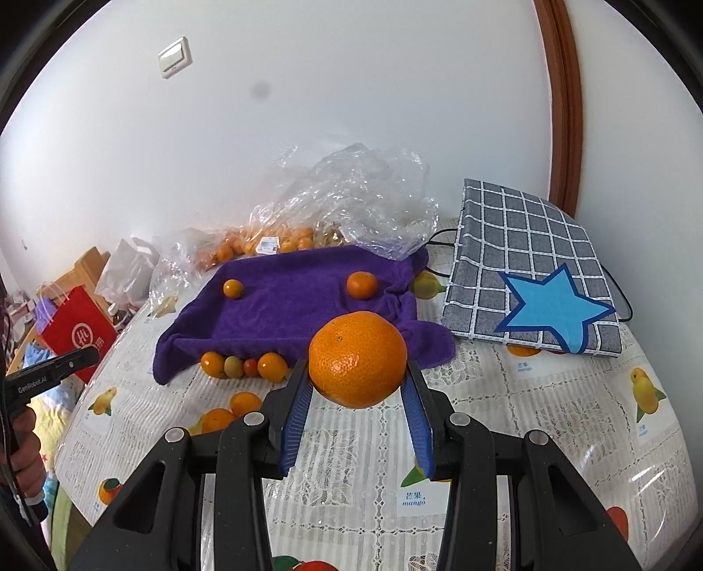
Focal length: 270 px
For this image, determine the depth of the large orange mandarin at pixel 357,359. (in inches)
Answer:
Looks like 3.8 inches.
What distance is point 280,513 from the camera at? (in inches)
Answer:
It's about 6.5 inches away.
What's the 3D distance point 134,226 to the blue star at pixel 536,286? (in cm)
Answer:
Estimated: 103.9 centimeters.
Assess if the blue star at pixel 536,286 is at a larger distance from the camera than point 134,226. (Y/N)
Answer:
N
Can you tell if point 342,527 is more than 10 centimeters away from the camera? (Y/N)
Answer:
Y
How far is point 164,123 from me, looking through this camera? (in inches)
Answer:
Around 17.2 inches.
